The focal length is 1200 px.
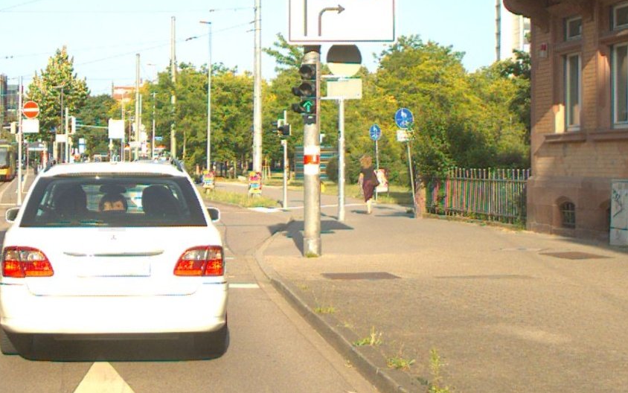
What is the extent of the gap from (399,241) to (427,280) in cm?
796

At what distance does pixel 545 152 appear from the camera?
2468 cm

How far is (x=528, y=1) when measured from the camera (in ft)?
79.8

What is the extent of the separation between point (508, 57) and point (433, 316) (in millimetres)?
50198

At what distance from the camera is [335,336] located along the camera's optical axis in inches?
410

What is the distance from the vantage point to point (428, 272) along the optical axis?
1616 centimetres

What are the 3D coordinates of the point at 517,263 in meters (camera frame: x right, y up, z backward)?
(2.84, -0.89, -17.44)

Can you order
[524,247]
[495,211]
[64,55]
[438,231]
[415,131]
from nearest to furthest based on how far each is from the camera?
[524,247] < [438,231] < [495,211] < [415,131] < [64,55]

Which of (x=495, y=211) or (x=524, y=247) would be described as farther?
(x=495, y=211)

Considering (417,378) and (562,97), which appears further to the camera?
(562,97)

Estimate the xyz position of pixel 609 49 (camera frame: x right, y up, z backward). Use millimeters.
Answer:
(5256, 2528, -22272)

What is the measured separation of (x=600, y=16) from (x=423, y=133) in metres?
10.0

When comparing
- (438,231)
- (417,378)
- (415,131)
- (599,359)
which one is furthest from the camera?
(415,131)

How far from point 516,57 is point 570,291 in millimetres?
48326

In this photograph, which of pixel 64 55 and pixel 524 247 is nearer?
pixel 524 247

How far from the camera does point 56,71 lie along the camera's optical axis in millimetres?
55564

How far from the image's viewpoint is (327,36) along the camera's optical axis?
65.2ft

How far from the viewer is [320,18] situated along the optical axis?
19819 millimetres

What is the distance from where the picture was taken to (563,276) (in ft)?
48.9

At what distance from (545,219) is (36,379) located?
17586 mm

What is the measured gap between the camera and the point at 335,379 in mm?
8585

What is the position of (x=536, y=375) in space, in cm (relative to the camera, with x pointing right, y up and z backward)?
(145, -112, -820)

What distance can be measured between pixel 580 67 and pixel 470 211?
6.13 m
